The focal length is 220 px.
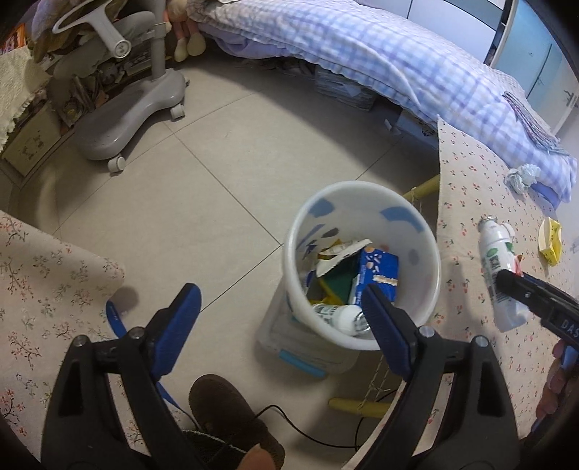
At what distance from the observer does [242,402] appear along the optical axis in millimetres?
344

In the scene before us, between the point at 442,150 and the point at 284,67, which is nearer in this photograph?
the point at 442,150

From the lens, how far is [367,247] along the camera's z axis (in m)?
0.287

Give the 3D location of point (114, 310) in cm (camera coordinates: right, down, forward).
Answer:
(-42.2, 21.2, 42.1)

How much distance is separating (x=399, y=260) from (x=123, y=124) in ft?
2.962

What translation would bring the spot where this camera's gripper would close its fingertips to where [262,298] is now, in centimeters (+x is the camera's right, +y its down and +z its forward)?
(-4.0, 12.4, 34.9)

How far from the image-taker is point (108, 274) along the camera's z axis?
319 mm

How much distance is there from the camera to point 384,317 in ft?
0.267

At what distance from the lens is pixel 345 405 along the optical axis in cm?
31.9

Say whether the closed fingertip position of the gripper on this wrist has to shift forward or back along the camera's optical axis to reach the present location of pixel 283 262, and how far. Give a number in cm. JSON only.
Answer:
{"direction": "forward", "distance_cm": 7.2}

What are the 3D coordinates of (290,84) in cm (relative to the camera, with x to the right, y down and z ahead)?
(4.6, -66.0, 87.6)

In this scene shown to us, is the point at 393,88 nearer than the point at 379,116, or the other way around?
the point at 393,88

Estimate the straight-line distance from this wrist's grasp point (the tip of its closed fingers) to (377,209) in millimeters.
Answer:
197

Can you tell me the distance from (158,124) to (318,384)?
1.017 metres

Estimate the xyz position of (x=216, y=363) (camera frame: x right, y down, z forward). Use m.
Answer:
(-0.141, 0.298, 0.408)

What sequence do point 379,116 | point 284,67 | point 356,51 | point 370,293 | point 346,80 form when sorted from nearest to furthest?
point 370,293, point 356,51, point 346,80, point 379,116, point 284,67

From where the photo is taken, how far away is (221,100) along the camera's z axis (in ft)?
2.628

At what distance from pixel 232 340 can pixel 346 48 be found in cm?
81.1

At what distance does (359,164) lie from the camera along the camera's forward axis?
668 mm

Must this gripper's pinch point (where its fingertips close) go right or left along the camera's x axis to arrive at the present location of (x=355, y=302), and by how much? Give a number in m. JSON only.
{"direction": "right", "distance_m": 0.090}

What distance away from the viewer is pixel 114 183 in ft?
1.976

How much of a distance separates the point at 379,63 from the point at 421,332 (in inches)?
24.68

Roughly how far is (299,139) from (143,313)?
0.694 m

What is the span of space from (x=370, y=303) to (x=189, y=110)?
3.113 feet

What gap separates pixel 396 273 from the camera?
26.8 centimetres

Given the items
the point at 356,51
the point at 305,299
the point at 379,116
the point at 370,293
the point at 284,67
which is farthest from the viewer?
the point at 284,67

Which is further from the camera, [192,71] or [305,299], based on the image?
[192,71]
